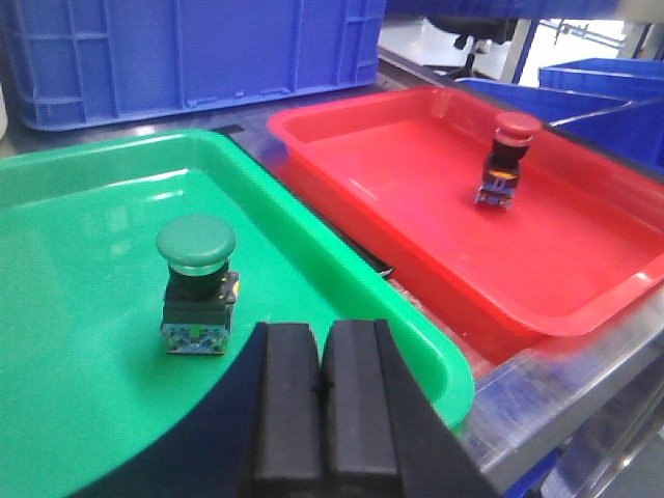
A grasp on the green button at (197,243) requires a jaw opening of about 3.7 centimeters.
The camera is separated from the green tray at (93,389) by 26.0 centimeters.
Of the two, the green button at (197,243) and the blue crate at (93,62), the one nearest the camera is the green button.
